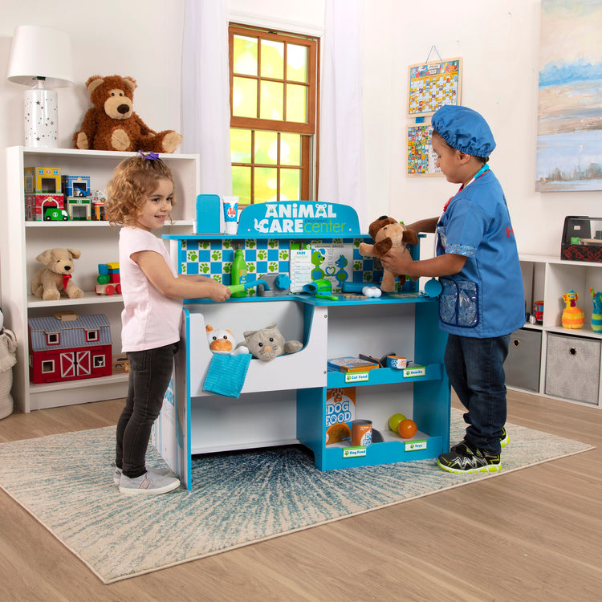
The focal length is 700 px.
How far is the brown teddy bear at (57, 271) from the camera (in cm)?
308.8
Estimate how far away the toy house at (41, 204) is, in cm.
300.2
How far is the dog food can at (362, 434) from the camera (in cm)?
232.6
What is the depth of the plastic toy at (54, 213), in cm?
300.5
